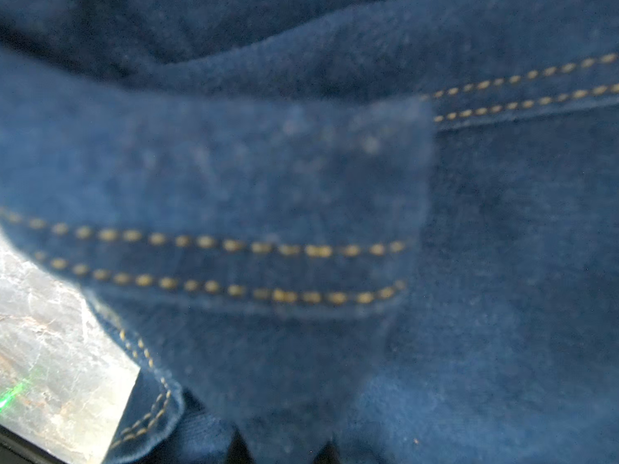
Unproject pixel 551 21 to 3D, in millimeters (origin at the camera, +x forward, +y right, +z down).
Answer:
(67, 52, -43)

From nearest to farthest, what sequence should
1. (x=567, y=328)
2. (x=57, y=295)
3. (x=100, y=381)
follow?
1. (x=567, y=328)
2. (x=57, y=295)
3. (x=100, y=381)

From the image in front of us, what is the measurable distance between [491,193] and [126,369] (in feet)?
0.610

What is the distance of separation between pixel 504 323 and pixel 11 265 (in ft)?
0.720

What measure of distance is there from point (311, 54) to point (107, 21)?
0.181 feet

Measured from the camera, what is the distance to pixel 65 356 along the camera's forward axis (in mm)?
150

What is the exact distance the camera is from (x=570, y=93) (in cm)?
7.1

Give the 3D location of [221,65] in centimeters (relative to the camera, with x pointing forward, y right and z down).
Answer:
(7.2, -2.4, -4.2)

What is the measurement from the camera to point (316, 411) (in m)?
0.078

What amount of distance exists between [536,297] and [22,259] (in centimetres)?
21.6

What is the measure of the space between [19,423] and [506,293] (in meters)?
0.325

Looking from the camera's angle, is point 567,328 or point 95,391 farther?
point 95,391

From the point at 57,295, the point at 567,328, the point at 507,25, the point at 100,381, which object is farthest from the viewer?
the point at 100,381

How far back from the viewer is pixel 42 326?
143 mm

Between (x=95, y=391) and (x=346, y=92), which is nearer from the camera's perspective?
(x=346, y=92)

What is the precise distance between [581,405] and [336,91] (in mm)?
118

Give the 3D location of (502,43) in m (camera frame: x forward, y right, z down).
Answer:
(0.069, 0.044, -0.041)

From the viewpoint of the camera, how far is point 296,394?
8.2cm

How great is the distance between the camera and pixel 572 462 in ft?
0.353

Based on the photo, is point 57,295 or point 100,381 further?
point 100,381

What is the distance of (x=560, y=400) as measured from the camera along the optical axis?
9.7 cm

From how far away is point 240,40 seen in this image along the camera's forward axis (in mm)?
72

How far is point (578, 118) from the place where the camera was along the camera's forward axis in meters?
0.074
